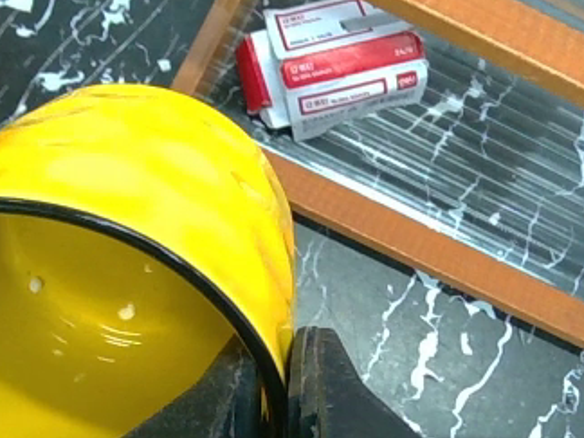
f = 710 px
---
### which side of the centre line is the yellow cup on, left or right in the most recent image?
left

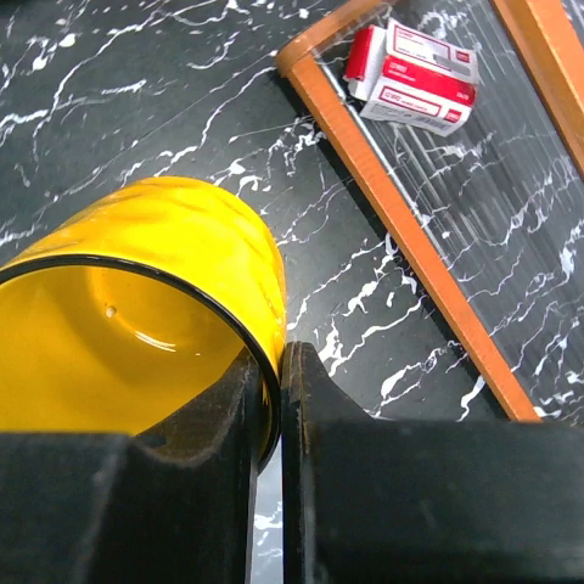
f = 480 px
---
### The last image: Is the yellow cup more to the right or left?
left

